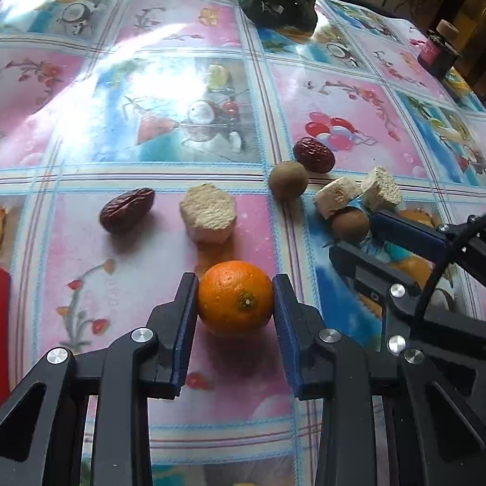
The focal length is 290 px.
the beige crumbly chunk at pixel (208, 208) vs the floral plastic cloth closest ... beige crumbly chunk
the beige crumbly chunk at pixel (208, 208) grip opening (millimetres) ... 27
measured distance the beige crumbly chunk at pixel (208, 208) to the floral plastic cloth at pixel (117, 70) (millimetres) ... 162
